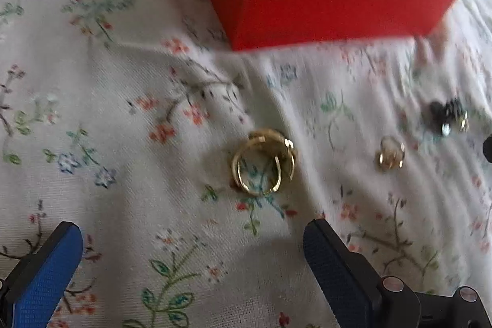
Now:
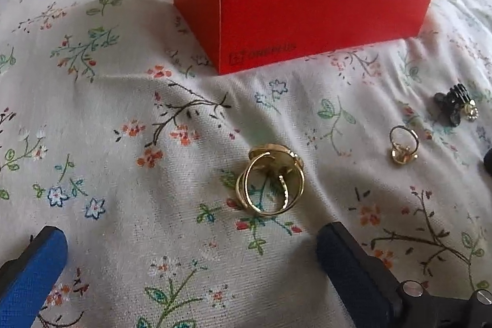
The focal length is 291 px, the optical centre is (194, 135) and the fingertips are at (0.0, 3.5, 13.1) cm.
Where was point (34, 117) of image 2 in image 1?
[45, 79]
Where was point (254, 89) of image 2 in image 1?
[265, 71]
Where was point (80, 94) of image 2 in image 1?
[93, 59]
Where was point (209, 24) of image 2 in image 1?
[231, 4]
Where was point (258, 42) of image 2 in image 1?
[276, 27]
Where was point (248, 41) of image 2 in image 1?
[267, 26]
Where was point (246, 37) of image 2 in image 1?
[266, 22]
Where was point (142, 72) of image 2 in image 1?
[160, 44]
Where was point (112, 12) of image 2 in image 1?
out of view
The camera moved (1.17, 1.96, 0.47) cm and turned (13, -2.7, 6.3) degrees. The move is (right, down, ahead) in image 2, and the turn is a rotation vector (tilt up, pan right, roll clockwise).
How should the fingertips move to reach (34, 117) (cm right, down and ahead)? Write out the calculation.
Match in image 1: (45, 79)
Lens distortion: large, but it has little effect on this depth
Without the rotation = (45, 79) rotated by (-13, 2.7, -6.3) degrees = (62, 161)
Disparity in y = 161 - 117 = 44 px
Pixels from centre = 161 - 135 = 26 px
Depth = (focal length * move down - pixels from centre * move ahead) / disparity = (291 * 1.96 - 26 * 0.47) / 44 = (570.36 - 12.22) / 44 = 558.14 / 44 = 12.7 cm
Right of the camera ≈ -7.8 cm
Down from the camera ≈ -0.9 cm
From the fingertips = (right, down, depth) - fingertips = (-7.8, -0.9, 12.7) - (0.0, 3.5, 13.1) = (-7.8, -4.4, -0.4) cm
Between the fingers? no
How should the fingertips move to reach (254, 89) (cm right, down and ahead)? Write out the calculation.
Match in image 1: (265, 71)
Lens distortion: small
Without the rotation = (265, 71) rotated by (-13, 2.7, -6.3) degrees = (274, 130)
Disparity in y = 130 - 89 = 41 px
Pixels from centre = 130 - 135 = -5 px
Depth = (focal length * move down - pixels from centre * move ahead) / disparity = (291 * 1.96 - (-5) * 0.47) / 41 = (570.36 - (-2.35)) / 41 = 572.71 / 41 = 14.0 cm
Right of the camera = (x - centre x) * depth / focal length = (254 - 194) * 14.0 / 291 = 2.9 cm
Down from the camera = (y - centre y) * depth / focal length = (89 - 135) * 14.0 / 291 = -2.2 cm
From the fingertips = (right, down, depth) - fingertips = (2.9, -2.2, 14.0) - (0.0, 3.5, 13.1) = (2.9, -5.7, 0.9) cm
Between the fingers? no
